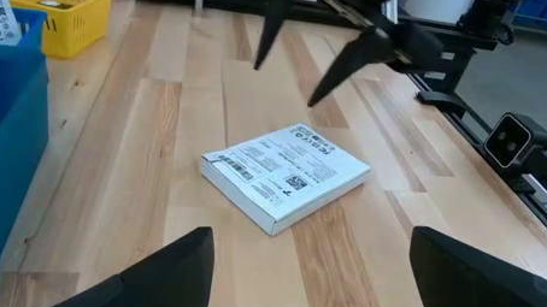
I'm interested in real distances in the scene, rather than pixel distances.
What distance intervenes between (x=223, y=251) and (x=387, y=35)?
227 mm

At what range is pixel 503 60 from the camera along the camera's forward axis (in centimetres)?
348.4

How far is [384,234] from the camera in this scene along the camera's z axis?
31.6 centimetres

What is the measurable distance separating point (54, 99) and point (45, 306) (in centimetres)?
23.7

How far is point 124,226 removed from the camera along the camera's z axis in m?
0.27

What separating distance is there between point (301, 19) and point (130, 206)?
0.61 metres

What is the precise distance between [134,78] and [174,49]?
112 mm

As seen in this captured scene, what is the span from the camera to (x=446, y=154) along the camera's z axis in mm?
448

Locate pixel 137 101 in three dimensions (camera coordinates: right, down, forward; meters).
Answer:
(-0.142, -0.054, 0.414)

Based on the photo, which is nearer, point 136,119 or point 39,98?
point 39,98

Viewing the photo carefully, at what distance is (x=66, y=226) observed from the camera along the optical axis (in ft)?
0.86

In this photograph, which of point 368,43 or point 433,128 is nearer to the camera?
point 368,43

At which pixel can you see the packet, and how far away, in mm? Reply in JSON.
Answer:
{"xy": [284, 173], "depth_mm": 328}

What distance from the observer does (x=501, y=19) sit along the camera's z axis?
33.95 inches

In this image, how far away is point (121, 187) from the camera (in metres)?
0.30

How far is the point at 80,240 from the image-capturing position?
0.834 ft

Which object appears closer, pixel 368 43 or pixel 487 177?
pixel 368 43

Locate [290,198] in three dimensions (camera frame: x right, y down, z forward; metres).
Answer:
(0.014, 0.035, 0.306)
